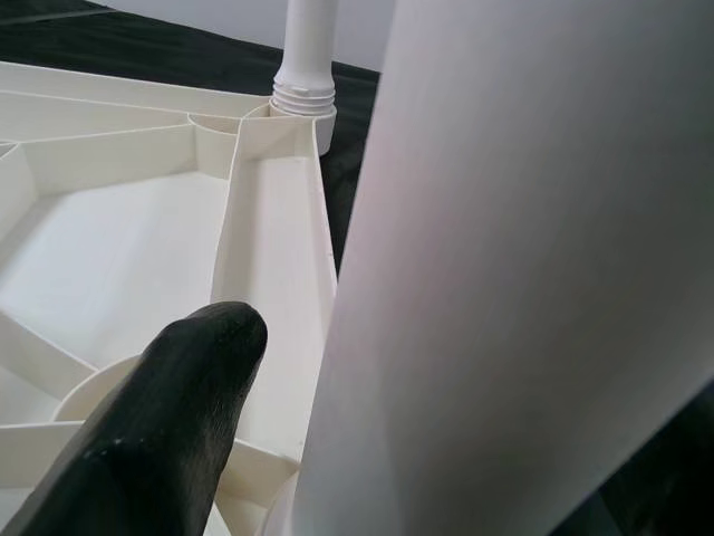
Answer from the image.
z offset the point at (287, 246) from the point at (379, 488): 17.7 cm
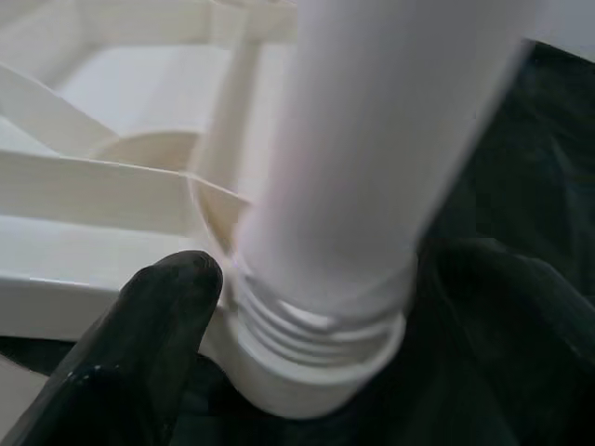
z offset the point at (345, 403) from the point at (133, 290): 4.2 cm
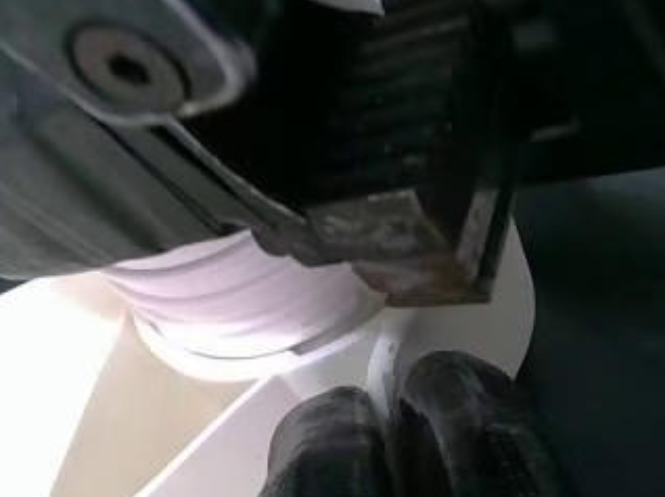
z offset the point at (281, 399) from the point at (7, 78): 4.4 cm
